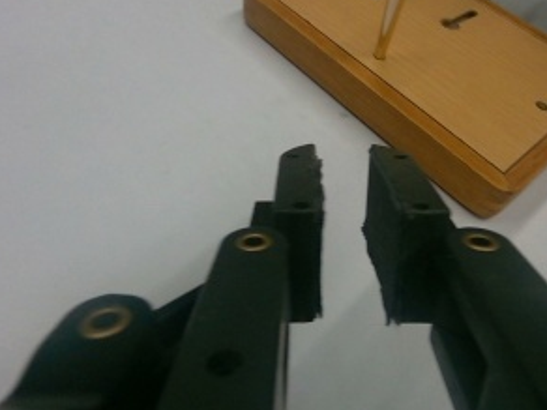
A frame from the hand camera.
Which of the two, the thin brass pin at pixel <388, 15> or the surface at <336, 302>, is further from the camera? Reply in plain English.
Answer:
Between the thin brass pin at pixel <388, 15> and the surface at <336, 302>, the object deeper in the scene is the thin brass pin at pixel <388, 15>.
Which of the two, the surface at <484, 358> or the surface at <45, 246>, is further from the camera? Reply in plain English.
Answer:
Between the surface at <484, 358> and the surface at <45, 246>, the object deeper in the scene is the surface at <45, 246>.
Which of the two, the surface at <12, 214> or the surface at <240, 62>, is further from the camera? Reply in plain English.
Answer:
Between the surface at <12, 214> and the surface at <240, 62>, the object deeper in the scene is the surface at <240, 62>.
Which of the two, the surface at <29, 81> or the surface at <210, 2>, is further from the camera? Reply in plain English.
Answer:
Between the surface at <29, 81> and the surface at <210, 2>, the object deeper in the scene is the surface at <210, 2>.
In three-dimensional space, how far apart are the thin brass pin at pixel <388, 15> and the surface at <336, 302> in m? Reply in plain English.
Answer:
The real-world distance between the thin brass pin at pixel <388, 15> and the surface at <336, 302> is approximately 0.130 m.
